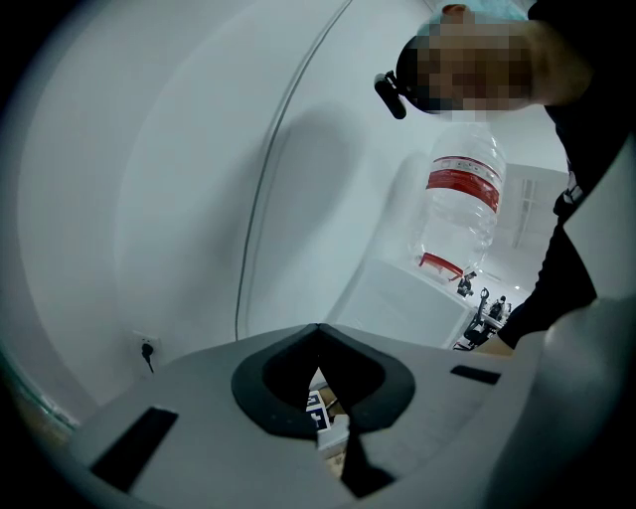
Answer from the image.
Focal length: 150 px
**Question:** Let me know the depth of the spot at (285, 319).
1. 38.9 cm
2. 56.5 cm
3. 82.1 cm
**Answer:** 1

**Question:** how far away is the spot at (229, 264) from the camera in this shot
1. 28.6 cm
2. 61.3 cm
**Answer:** 1

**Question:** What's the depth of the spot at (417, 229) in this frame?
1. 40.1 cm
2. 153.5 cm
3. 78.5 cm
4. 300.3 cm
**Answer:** 1

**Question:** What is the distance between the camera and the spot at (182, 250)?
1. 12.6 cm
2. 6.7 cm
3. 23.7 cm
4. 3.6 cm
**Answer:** 3

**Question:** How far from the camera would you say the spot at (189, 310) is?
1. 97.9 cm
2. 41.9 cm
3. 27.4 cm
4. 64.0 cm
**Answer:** 3

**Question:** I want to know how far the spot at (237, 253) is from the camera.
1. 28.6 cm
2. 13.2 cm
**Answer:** 1

